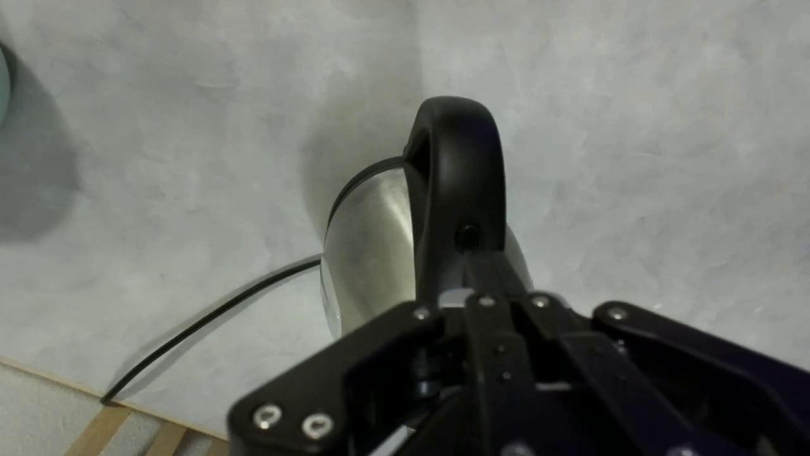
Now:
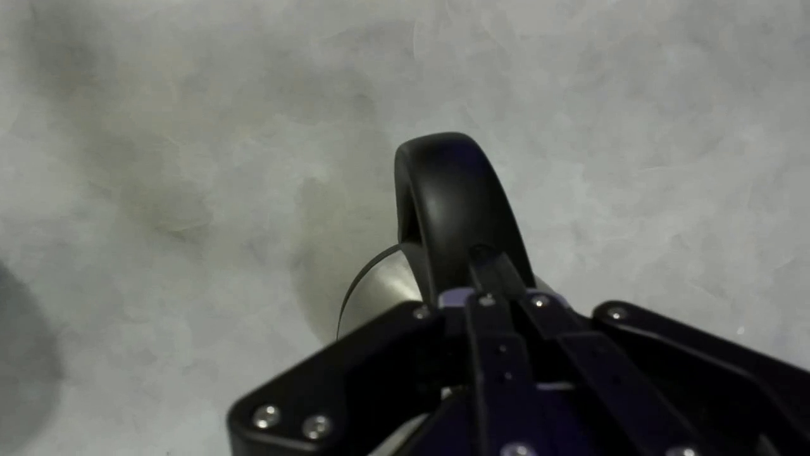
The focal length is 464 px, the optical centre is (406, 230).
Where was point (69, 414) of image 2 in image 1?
[80, 221]
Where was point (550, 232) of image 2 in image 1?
[536, 183]
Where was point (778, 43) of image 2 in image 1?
[808, 70]
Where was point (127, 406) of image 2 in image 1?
[132, 227]
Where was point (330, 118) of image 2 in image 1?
[372, 17]
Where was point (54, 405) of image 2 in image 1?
[68, 209]
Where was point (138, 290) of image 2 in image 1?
[158, 131]
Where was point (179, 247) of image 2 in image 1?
[202, 101]
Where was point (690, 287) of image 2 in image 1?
[633, 262]
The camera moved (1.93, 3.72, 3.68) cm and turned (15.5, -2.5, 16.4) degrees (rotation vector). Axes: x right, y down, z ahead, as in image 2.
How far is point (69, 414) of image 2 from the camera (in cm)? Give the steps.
In image 1: (80, 221)
Lens distortion: small
Corrected for the turn = (80, 221) rotated by (-15.5, 2.5, -16.4) degrees = (120, 440)
Parallax in x = 120 − 69 = 51 px
Pixels from centre = 120 − 406 = -286 px
Depth = (focal length × move right − pixels from centre × move ahead) / parallax = (464 × 1.93 − (-286) × 3.68) / 51 = (895.52 − (-1052.48)) / 51 = 1948 / 51 = 38.2 cm
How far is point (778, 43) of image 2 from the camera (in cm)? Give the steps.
In image 1: (808, 70)
Lens distortion: small
Corrected for the turn = (808, 70) rotated by (-15.5, 2.5, -16.4) degrees = (766, 94)
Parallax in y = 94 − 43 = 51 px
Pixels from centre = 94 − 230 = -136 px
Depth = (focal length × move down − pixels from centre × move ahead) / parallax = (464 × 3.72 − (-136) × 3.68) / 51 = (1726.08 − (-500.48)) / 51 = 2226.56 / 51 = 43.7 cm
